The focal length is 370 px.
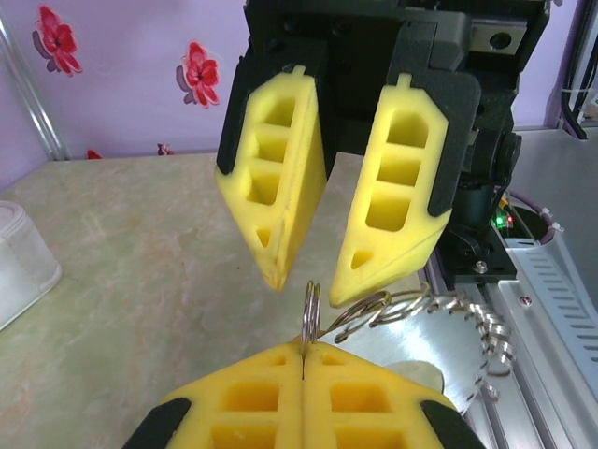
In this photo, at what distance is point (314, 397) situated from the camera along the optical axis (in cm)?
6.5

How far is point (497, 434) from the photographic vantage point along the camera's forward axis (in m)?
0.249

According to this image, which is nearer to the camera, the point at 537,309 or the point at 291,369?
the point at 291,369

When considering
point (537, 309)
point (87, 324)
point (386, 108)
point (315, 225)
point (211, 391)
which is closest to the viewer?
point (211, 391)

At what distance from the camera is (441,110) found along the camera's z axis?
0.101 m

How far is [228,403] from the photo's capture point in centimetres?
6.9

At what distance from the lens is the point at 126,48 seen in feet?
2.235

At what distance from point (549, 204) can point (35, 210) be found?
760 millimetres

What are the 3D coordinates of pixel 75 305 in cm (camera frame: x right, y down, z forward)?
(-24.4, 8.8, 39.6)

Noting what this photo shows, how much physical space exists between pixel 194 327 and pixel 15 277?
20.1 centimetres

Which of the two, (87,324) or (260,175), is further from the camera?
(87,324)

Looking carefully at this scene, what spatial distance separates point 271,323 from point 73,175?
0.566 meters

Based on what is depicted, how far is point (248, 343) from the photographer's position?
331mm

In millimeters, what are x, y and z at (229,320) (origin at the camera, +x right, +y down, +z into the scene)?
(-68, 93, 357)

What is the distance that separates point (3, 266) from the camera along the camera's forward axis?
36.5cm

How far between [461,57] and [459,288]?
30.6 centimetres

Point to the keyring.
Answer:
(310, 310)

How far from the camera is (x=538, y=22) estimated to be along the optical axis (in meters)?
0.108
